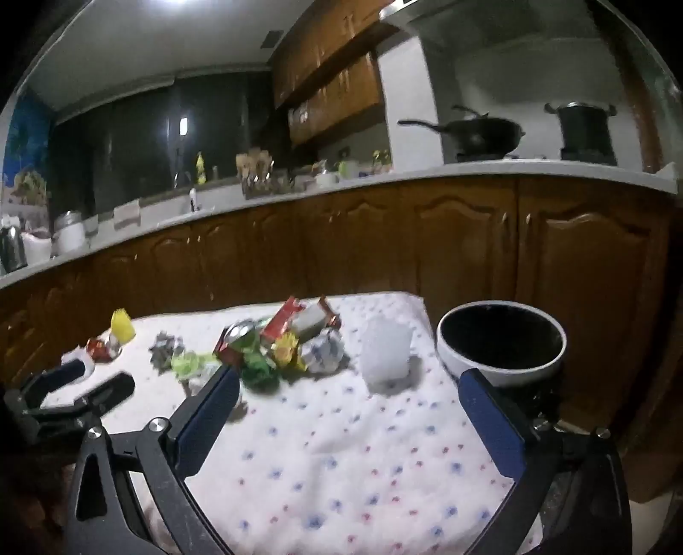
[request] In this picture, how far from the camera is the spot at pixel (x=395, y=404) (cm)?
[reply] 27.8 centimetres.
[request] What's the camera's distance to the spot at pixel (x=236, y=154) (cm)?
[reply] 189.6 centimetres.
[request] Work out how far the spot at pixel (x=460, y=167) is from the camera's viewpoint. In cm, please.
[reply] 65.6 centimetres.
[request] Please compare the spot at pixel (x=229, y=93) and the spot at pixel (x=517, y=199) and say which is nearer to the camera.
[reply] The spot at pixel (x=517, y=199).
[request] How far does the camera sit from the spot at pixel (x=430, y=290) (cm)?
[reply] 92.0 centimetres.
